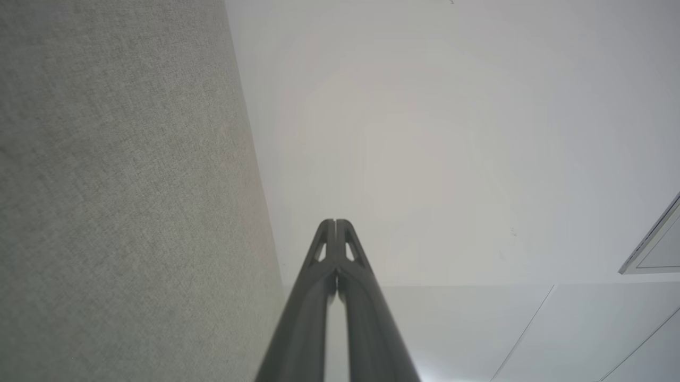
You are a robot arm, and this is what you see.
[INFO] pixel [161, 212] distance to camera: 18.9 cm
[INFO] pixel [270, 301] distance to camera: 43.3 cm
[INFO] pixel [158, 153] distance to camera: 18.8 cm
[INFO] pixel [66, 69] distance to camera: 12.6 cm
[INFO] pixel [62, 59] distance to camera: 12.4 cm
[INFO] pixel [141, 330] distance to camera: 16.7 cm
